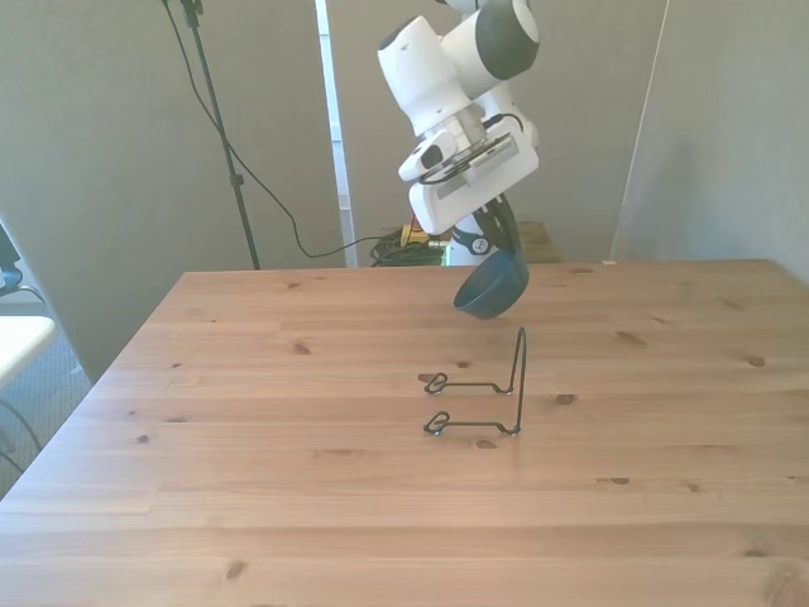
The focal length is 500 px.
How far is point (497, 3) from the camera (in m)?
0.625
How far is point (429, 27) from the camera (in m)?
0.628
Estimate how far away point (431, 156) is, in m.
0.641
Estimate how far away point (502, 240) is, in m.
0.714
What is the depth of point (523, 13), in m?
0.630
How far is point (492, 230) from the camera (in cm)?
71.0
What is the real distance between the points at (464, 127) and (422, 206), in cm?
11.4
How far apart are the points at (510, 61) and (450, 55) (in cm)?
8.3
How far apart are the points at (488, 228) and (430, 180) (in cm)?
12.0
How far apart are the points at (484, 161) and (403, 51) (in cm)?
17.7
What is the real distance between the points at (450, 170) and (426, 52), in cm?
14.5
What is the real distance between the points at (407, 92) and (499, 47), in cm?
12.9
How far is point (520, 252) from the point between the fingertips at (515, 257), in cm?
1.3
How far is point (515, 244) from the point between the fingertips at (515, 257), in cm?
2.3
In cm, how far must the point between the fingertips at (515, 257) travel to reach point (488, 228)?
6.3
